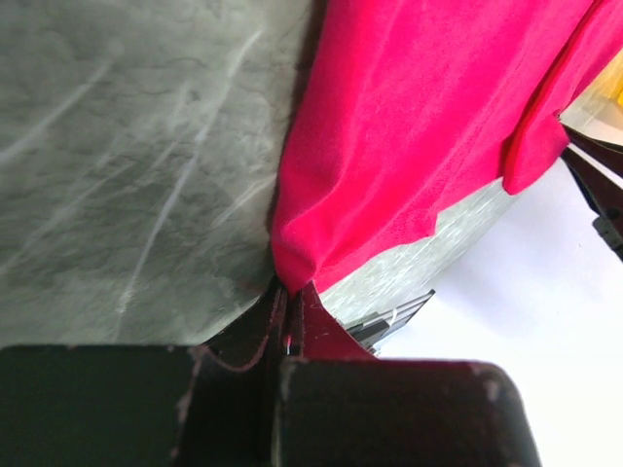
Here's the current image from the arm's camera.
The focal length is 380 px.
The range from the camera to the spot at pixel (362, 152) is 12.0cm.
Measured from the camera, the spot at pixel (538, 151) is 23.5cm away.
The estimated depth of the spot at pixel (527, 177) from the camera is 24.6cm.
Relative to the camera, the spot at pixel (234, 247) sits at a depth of 11.4cm.
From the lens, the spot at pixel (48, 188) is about 6.2cm away.
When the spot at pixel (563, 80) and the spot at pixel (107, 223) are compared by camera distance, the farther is the spot at pixel (563, 80).
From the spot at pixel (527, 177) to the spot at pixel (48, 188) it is 26.2cm.
